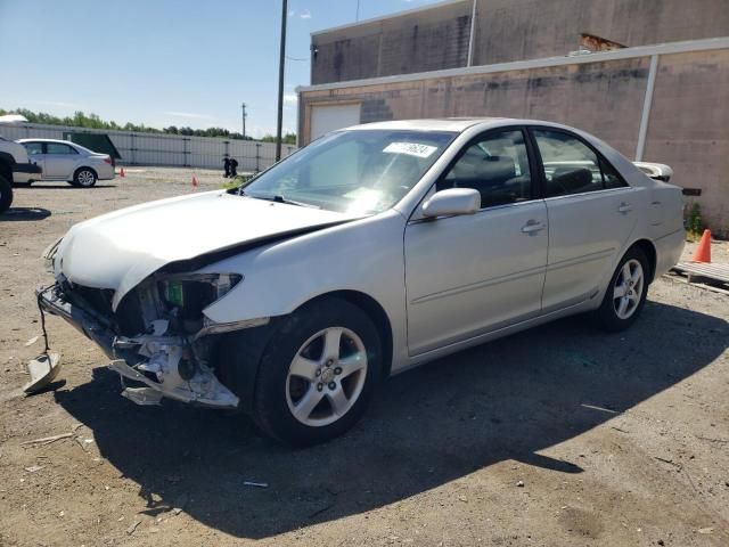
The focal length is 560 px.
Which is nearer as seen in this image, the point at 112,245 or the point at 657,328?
the point at 112,245

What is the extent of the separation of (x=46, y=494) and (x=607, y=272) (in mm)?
3967

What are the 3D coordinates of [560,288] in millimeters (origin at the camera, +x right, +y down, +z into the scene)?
(1417, 111, 4066)

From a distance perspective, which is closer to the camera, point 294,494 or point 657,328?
point 294,494

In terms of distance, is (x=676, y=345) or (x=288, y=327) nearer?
(x=288, y=327)

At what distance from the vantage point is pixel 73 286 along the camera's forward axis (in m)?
3.17

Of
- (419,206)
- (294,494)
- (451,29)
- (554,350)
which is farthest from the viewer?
(451,29)

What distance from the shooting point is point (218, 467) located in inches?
108

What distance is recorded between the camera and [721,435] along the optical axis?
10.6 feet

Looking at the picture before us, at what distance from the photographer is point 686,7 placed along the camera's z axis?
15.9 m

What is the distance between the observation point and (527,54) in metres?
20.2

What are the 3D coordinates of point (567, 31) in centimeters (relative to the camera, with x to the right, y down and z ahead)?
(680, -810, 1888)

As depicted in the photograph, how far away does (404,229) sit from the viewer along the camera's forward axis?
120 inches

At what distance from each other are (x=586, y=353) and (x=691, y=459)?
146cm

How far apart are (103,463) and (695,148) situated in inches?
435

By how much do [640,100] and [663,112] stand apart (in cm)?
52

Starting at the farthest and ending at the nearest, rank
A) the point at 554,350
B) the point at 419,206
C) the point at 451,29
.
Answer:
the point at 451,29 → the point at 554,350 → the point at 419,206

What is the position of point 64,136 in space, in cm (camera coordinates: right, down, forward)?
(-1741, -796, 3272)

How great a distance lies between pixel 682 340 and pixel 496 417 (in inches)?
95.0

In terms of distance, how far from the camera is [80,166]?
1712 centimetres

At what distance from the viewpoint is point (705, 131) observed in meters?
10.2

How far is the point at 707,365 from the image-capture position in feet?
14.0

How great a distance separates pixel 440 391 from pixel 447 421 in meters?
0.40
